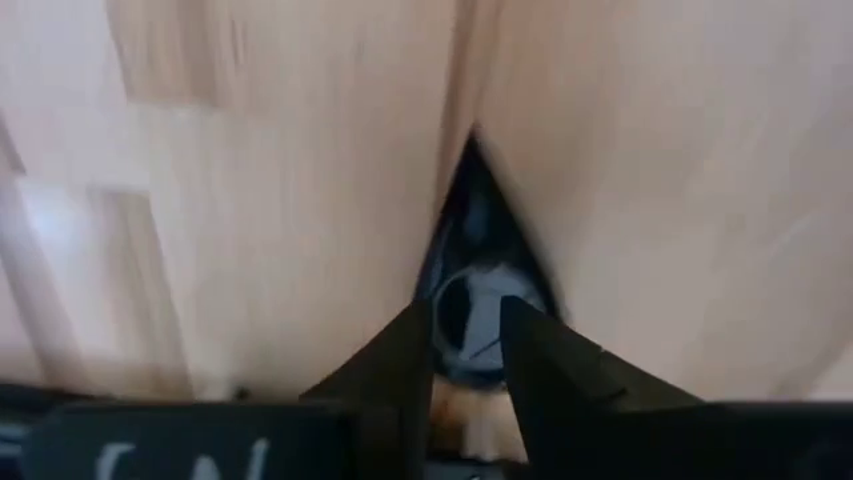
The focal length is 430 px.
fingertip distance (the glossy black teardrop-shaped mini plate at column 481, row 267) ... 2.5 cm.
